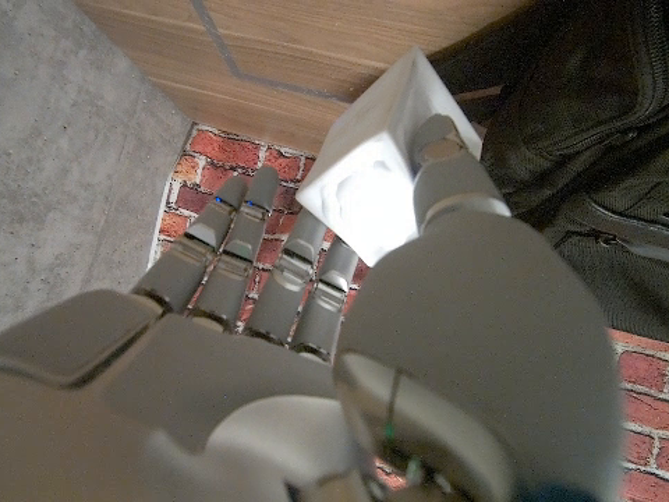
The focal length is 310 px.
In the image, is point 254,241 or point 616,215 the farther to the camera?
point 616,215

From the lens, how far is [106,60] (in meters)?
0.49

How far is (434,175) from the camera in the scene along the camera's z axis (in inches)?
3.46

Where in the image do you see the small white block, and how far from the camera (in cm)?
(385, 176), 11.6 cm

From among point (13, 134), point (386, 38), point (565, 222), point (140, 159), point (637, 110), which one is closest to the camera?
point (637, 110)

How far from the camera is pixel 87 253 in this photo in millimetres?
540

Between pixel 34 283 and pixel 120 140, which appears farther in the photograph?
pixel 120 140

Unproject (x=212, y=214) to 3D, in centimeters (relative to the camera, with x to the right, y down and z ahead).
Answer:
(-5.4, -1.5, 13.2)

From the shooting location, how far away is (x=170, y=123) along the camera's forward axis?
672mm

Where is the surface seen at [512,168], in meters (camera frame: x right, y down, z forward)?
(0.142, -0.062, 0.273)

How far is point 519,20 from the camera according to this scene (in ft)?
0.90

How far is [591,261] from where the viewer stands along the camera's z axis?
0.951ft

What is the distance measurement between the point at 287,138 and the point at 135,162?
32.0 centimetres

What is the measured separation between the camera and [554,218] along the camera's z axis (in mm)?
262

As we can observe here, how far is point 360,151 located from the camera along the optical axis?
0.11 metres

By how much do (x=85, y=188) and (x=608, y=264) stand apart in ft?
2.35

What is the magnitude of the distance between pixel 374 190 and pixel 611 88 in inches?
6.21

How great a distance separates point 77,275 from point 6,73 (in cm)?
31.3
